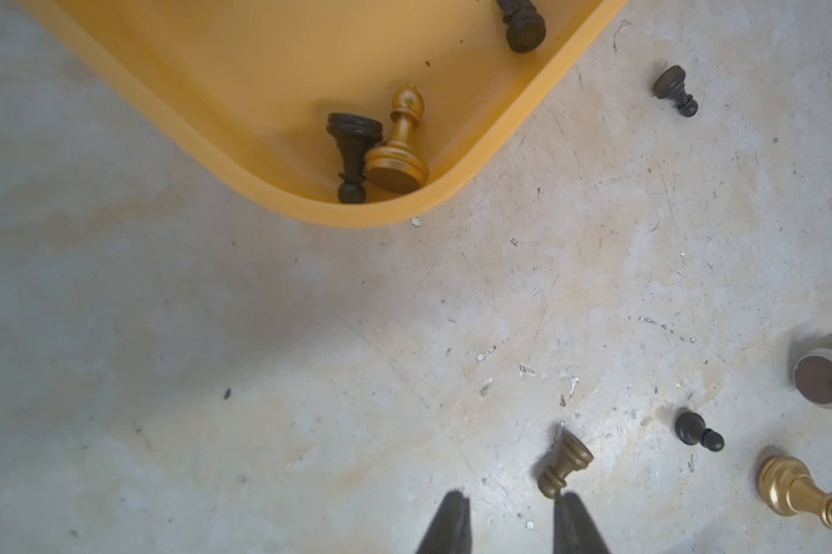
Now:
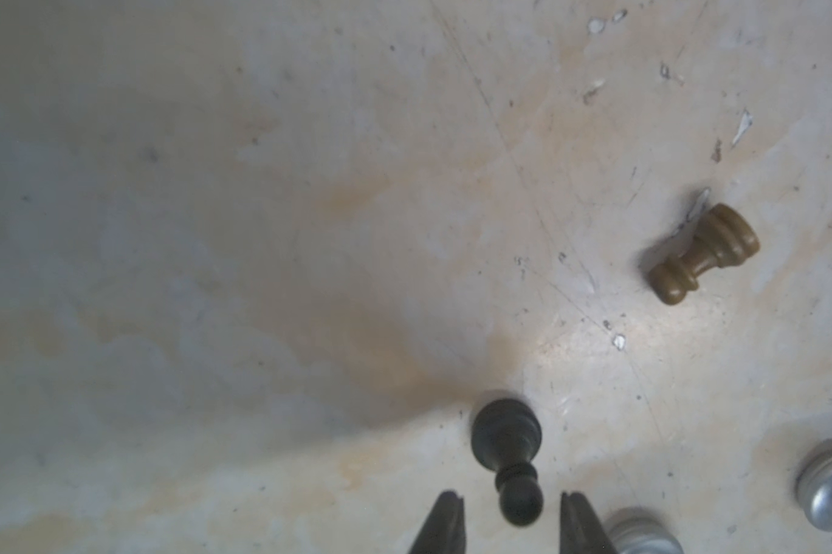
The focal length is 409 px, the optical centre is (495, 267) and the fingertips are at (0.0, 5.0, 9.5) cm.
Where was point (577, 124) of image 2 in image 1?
[479, 406]
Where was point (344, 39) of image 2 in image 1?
[348, 395]
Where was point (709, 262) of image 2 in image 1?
[567, 469]
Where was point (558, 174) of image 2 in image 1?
[473, 435]
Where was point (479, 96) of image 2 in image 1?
[423, 405]
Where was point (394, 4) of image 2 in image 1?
[373, 373]
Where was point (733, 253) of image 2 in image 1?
[577, 464]
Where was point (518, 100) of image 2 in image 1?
[444, 402]
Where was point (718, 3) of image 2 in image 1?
[543, 331]
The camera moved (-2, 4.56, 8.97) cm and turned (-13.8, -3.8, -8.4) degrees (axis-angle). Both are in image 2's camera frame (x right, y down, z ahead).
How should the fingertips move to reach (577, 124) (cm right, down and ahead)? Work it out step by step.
In image 1: (479, 406)
Lens distortion: small, but non-square pixels can throw off triangulation
Depth by eye ≈ 10.1 cm
Right of the camera ≈ 2.0 cm
Down from the camera ≈ -3.3 cm
Offset = (right, down, depth) − fingertips = (2.0, -3.3, 10.1) − (0.0, 5.0, 9.5) = (2.0, -8.3, 0.6) cm
Between the fingers? no
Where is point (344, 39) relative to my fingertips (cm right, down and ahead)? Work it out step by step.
In image 1: (348, 395)
Lens distortion: small, but non-square pixels can throw off triangulation
Depth by eye ≈ 8.9 cm
Right of the camera ≈ -3.3 cm
Down from the camera ≈ -4.6 cm
Offset = (right, down, depth) − fingertips = (-3.3, -4.6, 8.9) − (0.0, 5.0, 9.5) = (-3.3, -9.6, -0.6) cm
Between the fingers? no
